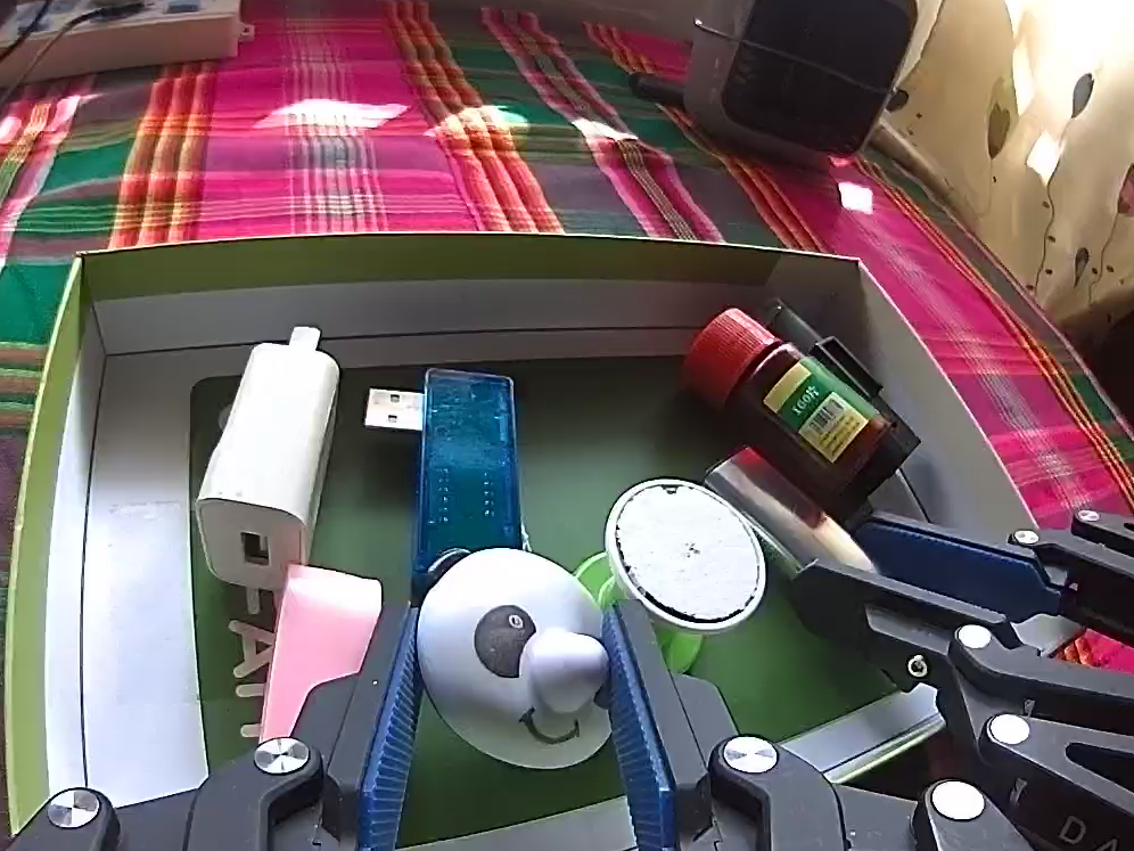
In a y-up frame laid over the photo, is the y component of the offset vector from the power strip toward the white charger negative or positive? negative
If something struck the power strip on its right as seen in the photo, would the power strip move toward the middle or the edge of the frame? the edge
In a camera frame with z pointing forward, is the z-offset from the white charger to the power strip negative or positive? positive
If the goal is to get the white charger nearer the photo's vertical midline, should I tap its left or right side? left
